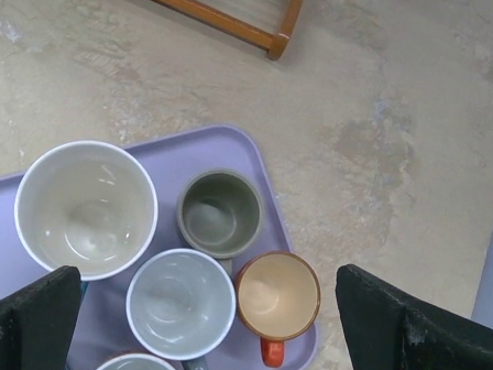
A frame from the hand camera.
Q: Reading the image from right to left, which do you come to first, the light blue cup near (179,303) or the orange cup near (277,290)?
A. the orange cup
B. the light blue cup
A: A.
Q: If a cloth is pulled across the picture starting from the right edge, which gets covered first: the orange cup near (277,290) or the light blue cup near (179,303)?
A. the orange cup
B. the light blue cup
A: A.
